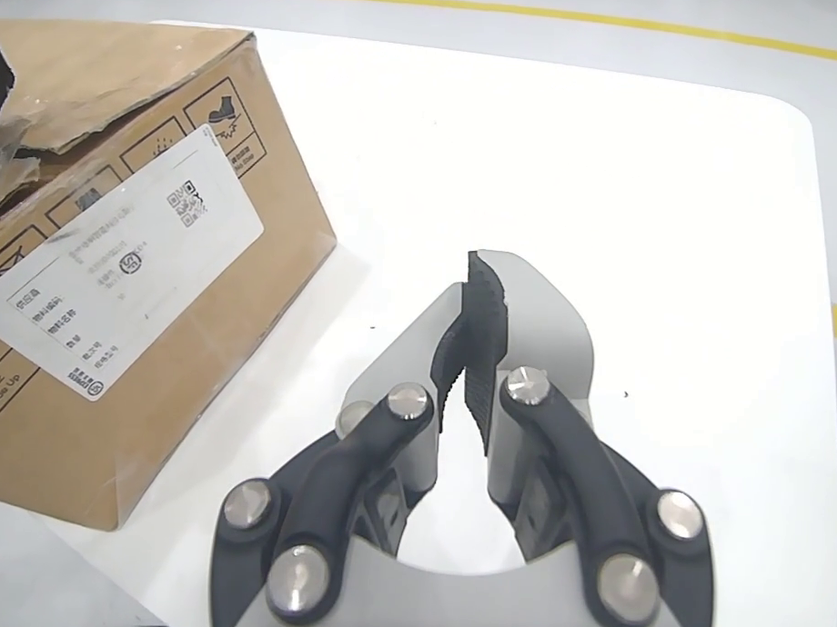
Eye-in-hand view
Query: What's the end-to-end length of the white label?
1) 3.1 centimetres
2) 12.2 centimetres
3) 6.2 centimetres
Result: 2
